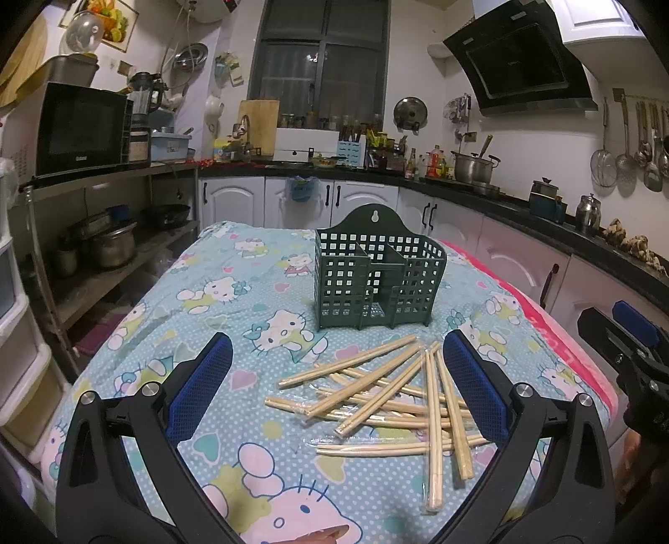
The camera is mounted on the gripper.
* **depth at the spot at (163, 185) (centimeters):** 131.3
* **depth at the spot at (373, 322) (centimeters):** 35.9
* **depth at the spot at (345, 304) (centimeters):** 34.0
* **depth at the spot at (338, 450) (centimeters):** 17.6
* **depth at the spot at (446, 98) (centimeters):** 175.3
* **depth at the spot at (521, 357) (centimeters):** 29.0
